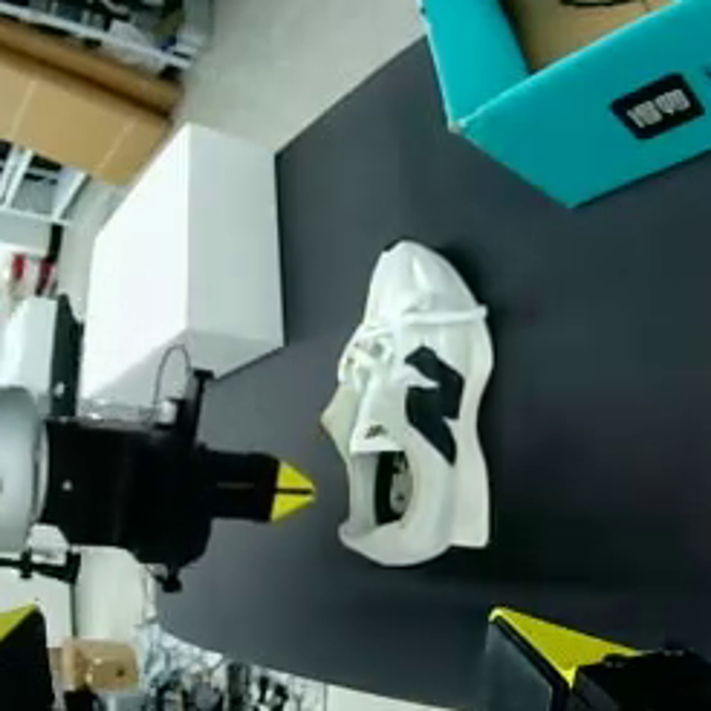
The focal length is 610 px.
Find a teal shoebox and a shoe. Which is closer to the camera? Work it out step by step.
Teal shoebox: at (591, 111), depth ≈ 32.2 cm
Shoe: at (417, 356), depth ≈ 49.4 cm
Comparison: 32.2 < 49.4
Answer: teal shoebox
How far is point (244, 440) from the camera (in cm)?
82.4
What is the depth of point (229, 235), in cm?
75.3
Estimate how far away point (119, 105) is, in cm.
320.1
